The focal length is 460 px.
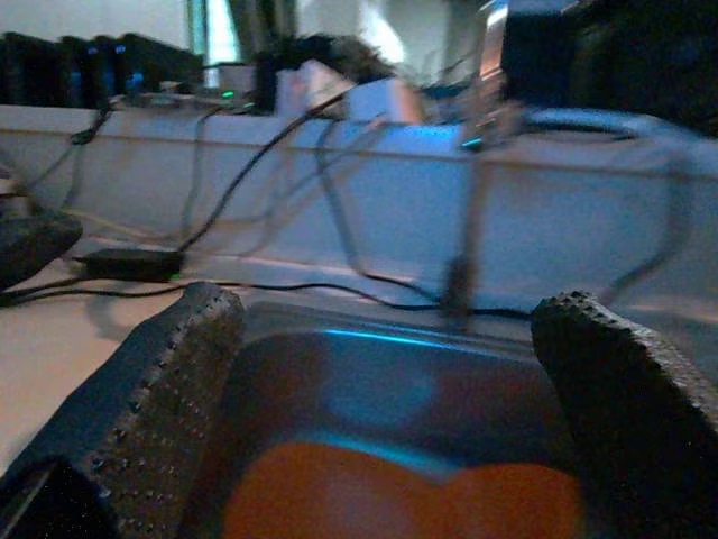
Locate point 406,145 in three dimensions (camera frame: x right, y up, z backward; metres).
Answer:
(0.057, 0.142, -0.534)

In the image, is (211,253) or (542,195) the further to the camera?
(211,253)

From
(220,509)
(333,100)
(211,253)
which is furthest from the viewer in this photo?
(211,253)

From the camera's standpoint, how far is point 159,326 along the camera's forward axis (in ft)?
0.247

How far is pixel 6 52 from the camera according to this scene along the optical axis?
703 millimetres

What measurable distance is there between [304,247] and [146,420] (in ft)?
1.841

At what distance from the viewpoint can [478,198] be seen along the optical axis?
504 millimetres

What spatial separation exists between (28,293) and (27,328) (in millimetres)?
96

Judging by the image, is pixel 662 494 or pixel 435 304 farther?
pixel 435 304

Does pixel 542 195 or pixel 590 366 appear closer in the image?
pixel 590 366

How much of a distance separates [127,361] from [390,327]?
0.484 meters

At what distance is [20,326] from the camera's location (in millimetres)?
496

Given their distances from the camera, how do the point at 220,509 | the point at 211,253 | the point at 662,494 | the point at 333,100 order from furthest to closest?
the point at 211,253, the point at 333,100, the point at 220,509, the point at 662,494

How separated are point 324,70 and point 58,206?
481 millimetres

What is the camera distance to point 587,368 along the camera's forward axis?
8.3 centimetres

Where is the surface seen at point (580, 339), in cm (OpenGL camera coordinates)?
(4.2, -1.4, -8.5)

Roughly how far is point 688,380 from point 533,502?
410 millimetres

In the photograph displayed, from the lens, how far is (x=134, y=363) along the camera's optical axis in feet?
0.215

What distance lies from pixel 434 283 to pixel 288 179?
0.762 ft

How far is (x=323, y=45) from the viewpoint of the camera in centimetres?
59.1

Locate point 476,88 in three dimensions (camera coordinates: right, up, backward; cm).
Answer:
(8.1, 12.2, -31.0)

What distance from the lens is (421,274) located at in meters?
0.587

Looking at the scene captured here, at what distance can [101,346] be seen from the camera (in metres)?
0.462
